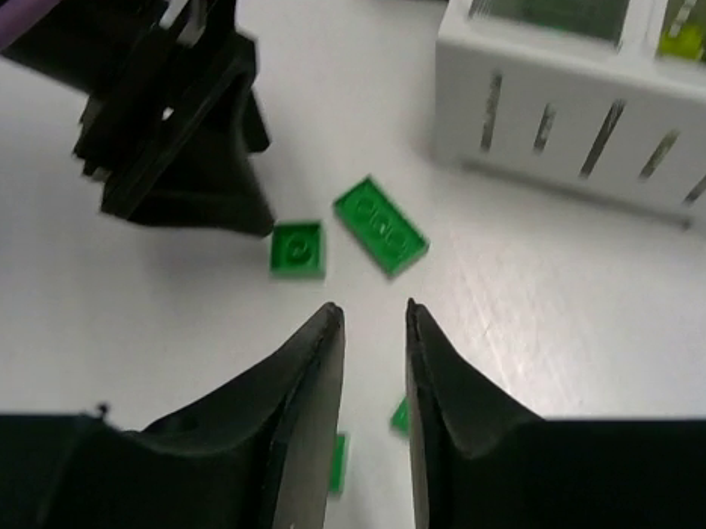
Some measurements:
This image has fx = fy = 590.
| grip width for the small green block at 371,216 | 0.033 m |
| the white container at 558,92 to the small green block at 371,216 straight line | 0.147 m |
| range to the white container at 558,92 | 0.296 m |
